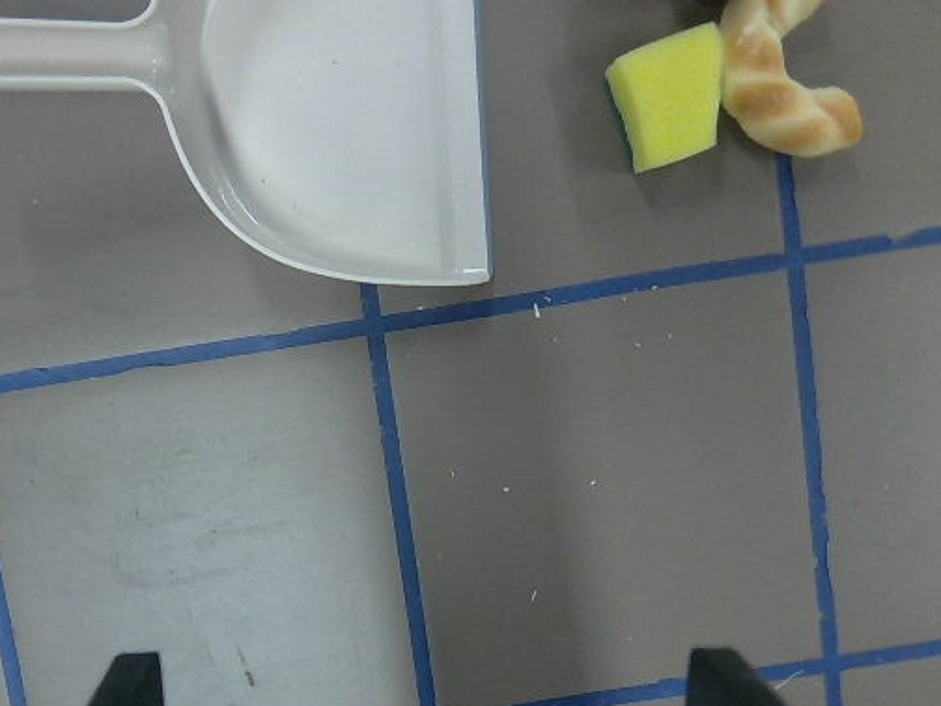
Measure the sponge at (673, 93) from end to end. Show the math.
Actual size ~ 6.1 cm
Opposite edges: (658, 42), (692, 154)
Apparent size = sqrt((692 - 658)**2 + (154 - 42)**2) = 117 px
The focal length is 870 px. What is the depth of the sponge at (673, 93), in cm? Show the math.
Depth = focal length * actual size / apparent size = 870 * 6.1 / 117 = 45.4 cm
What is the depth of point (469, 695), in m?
0.521
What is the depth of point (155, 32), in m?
0.425
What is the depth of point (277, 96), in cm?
48.0
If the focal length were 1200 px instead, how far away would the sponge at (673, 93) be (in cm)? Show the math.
Depth = focal length * actual size / apparent size = 1200 * 6.1 / 117 = 62.6 cm
